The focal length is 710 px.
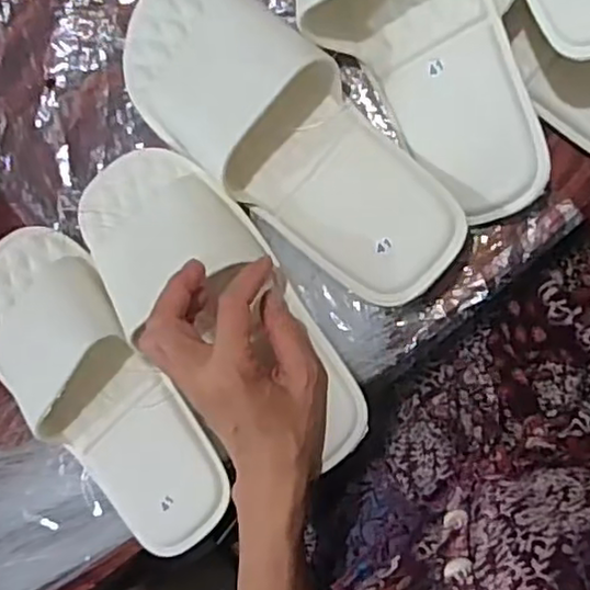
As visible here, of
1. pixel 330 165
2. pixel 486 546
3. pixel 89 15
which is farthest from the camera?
pixel 89 15

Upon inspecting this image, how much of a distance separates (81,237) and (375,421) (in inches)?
10.73

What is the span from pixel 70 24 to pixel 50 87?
0.149 feet

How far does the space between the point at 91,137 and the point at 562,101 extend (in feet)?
1.060

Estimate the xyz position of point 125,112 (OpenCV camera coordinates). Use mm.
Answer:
(-115, -127, 514)

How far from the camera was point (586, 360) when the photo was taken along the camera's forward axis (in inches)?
20.34

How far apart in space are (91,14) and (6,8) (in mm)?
65

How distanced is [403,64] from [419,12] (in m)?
0.032

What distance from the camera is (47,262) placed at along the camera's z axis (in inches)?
20.17

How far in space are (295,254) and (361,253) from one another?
51 mm

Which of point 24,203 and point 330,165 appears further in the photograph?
point 24,203

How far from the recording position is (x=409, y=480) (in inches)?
19.87

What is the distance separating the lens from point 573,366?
514 millimetres

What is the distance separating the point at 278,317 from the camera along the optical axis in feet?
1.429

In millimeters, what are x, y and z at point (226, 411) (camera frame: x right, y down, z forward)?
(-37, 67, 407)

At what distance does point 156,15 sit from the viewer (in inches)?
19.77

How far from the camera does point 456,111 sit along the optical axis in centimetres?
43.8

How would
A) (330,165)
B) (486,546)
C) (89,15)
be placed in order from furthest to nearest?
1. (89,15)
2. (330,165)
3. (486,546)

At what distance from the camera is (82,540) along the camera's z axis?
0.504 metres

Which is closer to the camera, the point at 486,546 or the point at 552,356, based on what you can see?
the point at 486,546

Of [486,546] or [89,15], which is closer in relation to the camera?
[486,546]

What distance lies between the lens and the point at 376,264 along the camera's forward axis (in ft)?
1.454

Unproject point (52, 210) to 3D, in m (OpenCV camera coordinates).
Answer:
(-0.168, -0.059, 0.523)
